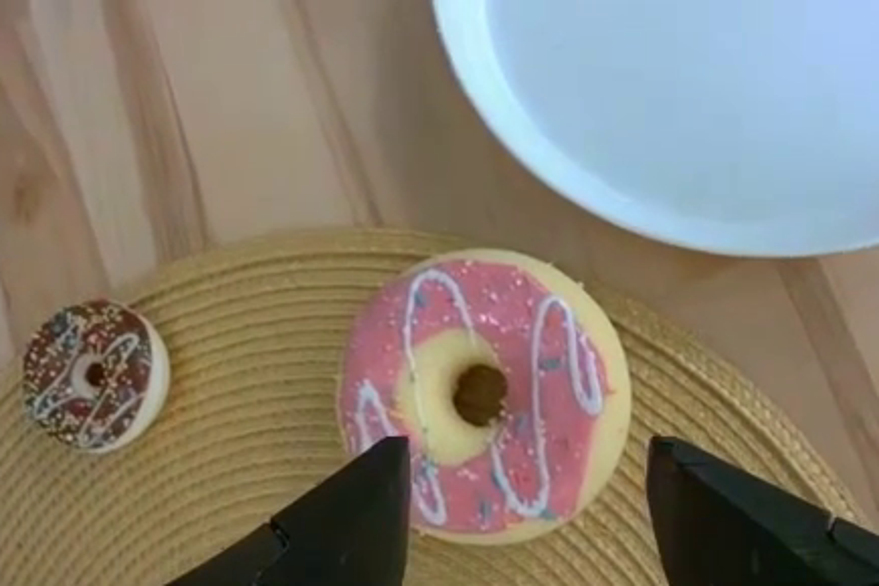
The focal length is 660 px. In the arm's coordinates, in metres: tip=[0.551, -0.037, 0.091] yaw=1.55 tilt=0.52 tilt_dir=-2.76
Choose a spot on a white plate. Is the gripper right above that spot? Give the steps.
White plate: pixel (758, 128)
Going straight down, the gripper lands at: (574, 461)
Offset right in the picture ≈ 0.054 m
Offset up in the picture ≈ 0.098 m
Picture right, in the arm's axes = (cos(yaw), sin(yaw)) = (cos(1.55), sin(1.55)) = (0.021, 1.000)
Picture up, in the arm's axes = (-sin(yaw), cos(yaw)) = (-1.000, 0.021)
Move = offset right × picture right + offset up × picture up = 0.054 × (0.021, 1.000) + 0.098 × (-1.000, 0.021) = (-0.097, 0.056) m
Goal = tip + move = (0.551, -0.037) + (-0.097, 0.056) = (0.454, 0.019) m
Distance to move = √((-0.097)² + 0.056²) = 0.112 m
Lined up (within 0.02 m)? 0.112 ≥ 0.02, so no
